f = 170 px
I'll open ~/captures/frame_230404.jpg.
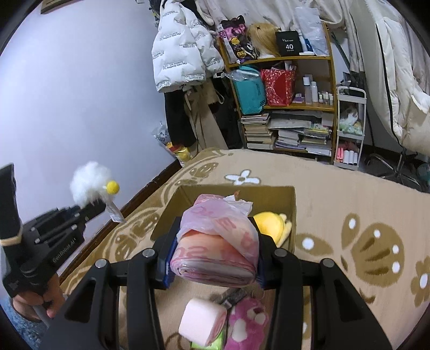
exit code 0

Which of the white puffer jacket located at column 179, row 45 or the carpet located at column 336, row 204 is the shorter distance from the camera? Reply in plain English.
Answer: Going with the carpet.
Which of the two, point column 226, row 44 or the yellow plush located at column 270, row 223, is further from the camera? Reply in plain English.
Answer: Point column 226, row 44 is deeper.
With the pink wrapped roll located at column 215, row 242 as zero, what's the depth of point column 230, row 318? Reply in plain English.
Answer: Looks like 12.6 centimeters.
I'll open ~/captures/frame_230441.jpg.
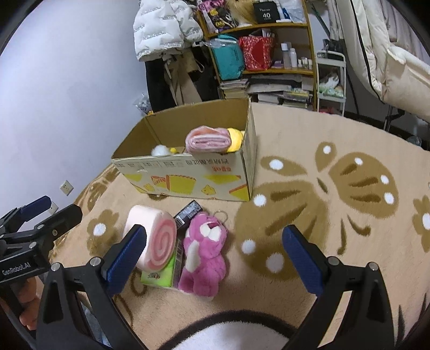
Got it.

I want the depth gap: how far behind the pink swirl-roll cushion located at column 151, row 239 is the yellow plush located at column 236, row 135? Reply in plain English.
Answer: The yellow plush located at column 236, row 135 sits 10.7 centimeters further back.
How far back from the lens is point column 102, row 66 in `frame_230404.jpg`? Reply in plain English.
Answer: It's about 79.3 centimeters away.
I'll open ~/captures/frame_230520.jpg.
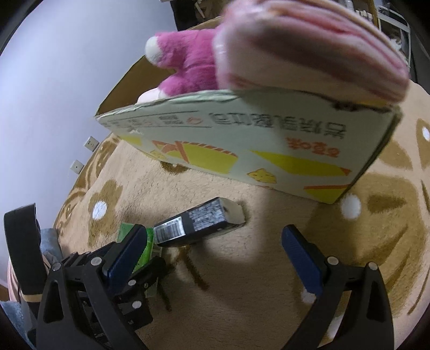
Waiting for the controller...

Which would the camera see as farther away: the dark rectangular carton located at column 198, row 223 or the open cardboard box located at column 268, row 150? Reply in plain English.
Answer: It's the dark rectangular carton.
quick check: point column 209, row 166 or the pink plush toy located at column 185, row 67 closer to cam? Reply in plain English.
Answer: Going with the pink plush toy located at column 185, row 67.
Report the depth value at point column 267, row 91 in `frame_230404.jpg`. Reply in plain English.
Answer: Point column 267, row 91 in `frame_230404.jpg` sits about 93.4 centimeters away.
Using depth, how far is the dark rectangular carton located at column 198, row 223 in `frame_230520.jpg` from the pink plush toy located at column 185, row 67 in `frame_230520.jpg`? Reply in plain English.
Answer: They're about 10.7 centimeters apart.
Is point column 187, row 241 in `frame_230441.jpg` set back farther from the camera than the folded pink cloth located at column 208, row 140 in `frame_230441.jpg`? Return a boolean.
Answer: True
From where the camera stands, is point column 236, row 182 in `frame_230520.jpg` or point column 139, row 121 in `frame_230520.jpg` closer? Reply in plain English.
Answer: Pretty sure it's point column 139, row 121 in `frame_230520.jpg`.
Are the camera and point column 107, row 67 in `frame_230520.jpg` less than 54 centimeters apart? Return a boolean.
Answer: False
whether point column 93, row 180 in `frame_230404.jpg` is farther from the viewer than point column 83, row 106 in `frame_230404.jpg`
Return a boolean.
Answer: False
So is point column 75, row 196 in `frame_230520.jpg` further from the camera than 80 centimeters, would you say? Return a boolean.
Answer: False
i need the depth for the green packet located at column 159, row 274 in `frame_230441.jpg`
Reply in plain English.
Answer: 18.4 centimeters.
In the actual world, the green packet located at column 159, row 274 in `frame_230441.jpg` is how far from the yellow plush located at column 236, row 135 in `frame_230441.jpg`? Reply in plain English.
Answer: Straight line: 24.4 centimeters.
